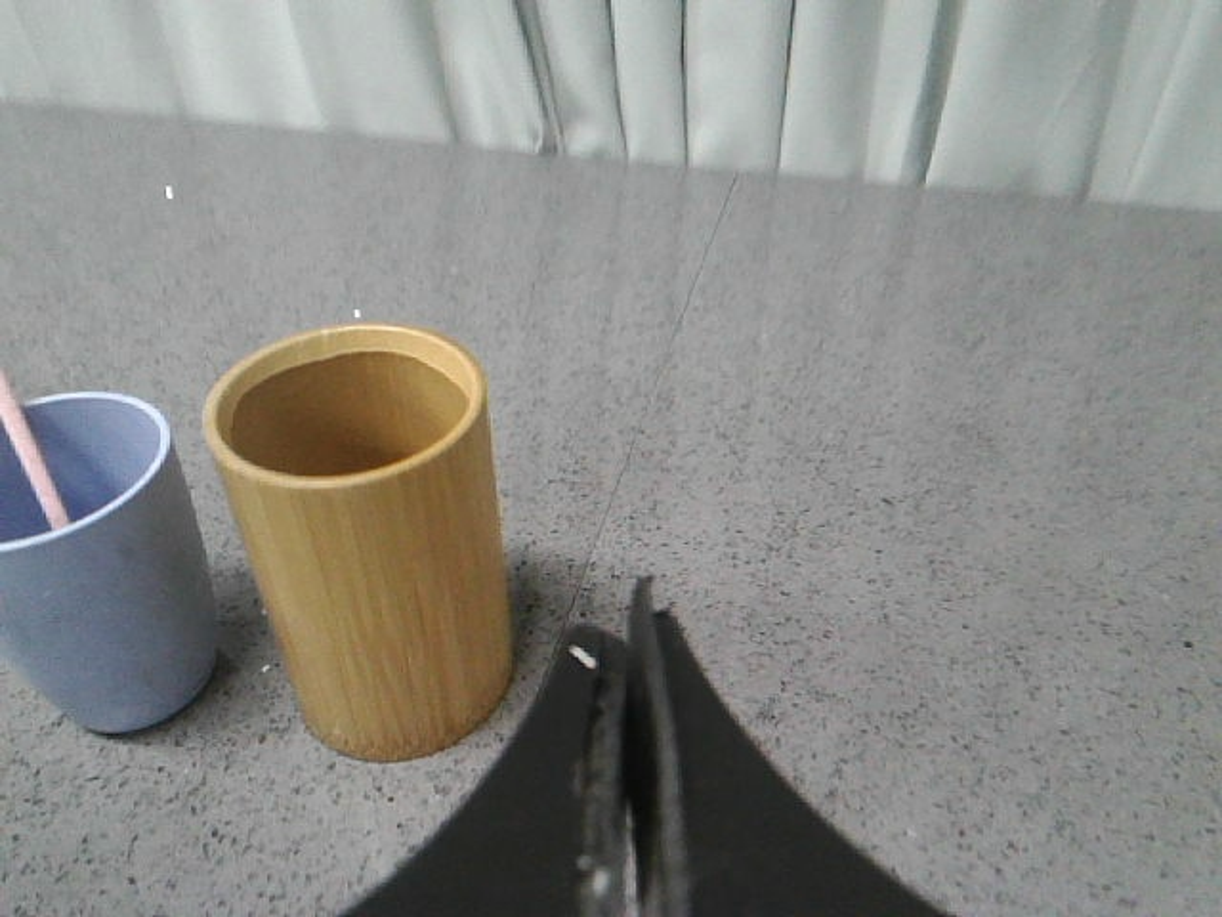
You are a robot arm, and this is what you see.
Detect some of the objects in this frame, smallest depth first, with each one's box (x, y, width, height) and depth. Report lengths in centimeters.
blue cup: [0, 392, 218, 342], 29.6 cm
yellow cup: [204, 325, 308, 435], 33.4 cm
white curtain: [0, 0, 1222, 208], 64.1 cm

